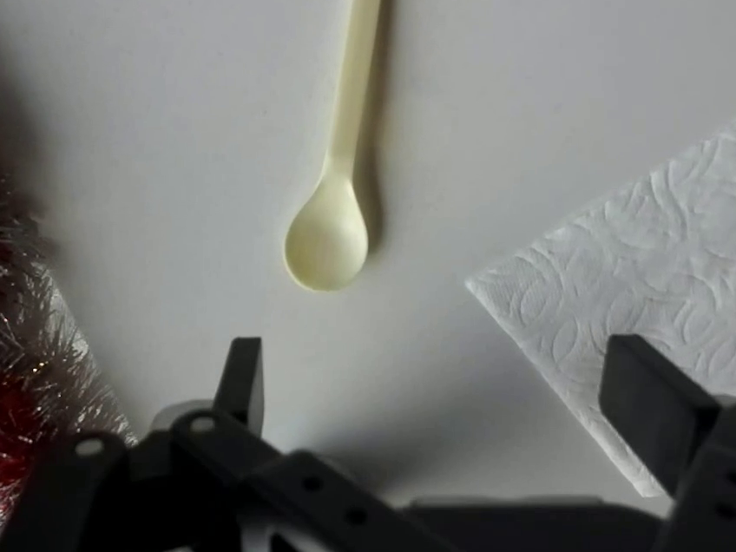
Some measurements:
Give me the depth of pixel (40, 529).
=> About 8.5cm.
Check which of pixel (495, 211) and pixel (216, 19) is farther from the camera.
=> Pixel (495, 211).
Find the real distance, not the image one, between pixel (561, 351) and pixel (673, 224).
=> About 7.6cm.
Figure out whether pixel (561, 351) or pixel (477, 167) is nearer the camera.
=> Pixel (477, 167).
